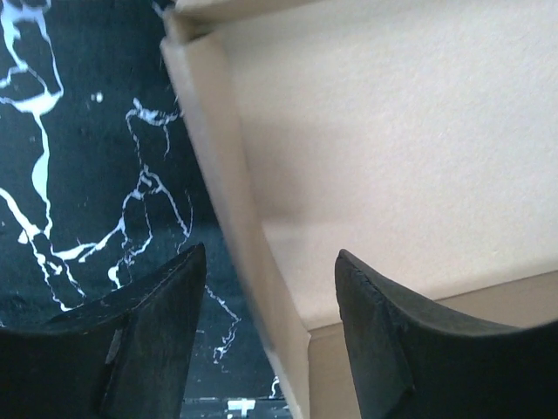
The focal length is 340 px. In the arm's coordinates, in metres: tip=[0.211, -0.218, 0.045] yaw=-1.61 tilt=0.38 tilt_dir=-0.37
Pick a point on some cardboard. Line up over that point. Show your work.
Cardboard: at (384, 131)
Where the gripper would land: (268, 255)
Offset right in the picture ≈ 0.056 m
Offset up in the picture ≈ 0.045 m
Picture right, in the arm's axes = (cos(yaw), sin(yaw)) = (cos(-1.61), sin(-1.61)) = (-0.039, -0.999)
Picture up, in the arm's axes = (-sin(yaw), cos(yaw)) = (0.999, -0.039)
Move = offset right × picture right + offset up × picture up = 0.056 × (-0.039, -0.999) + 0.045 × (0.999, -0.039) = (0.043, -0.058) m
Target = tip + move = (0.211, -0.218) + (0.043, -0.058) = (0.254, -0.276) m
Length of the move = √(0.043² + (-0.058)²) = 0.072 m
Lined up already (within 0.02 m)? 0.072 ≥ 0.02, so no
